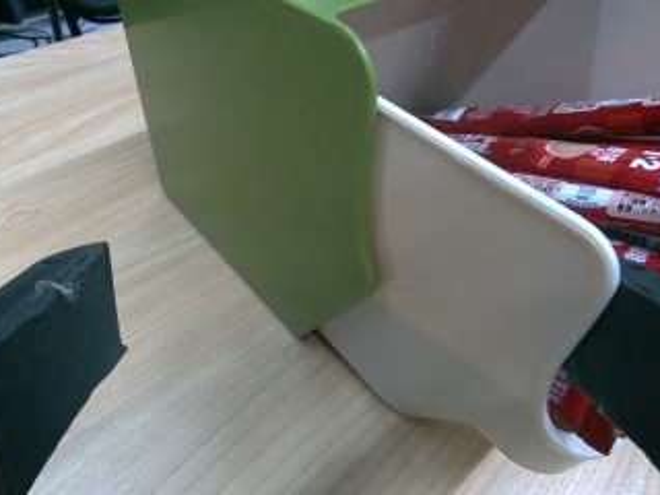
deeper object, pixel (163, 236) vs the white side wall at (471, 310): pixel (163, 236)
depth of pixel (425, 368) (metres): 0.120
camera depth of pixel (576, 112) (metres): 0.168
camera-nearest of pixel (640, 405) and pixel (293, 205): pixel (640, 405)
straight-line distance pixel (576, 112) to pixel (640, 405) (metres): 0.128
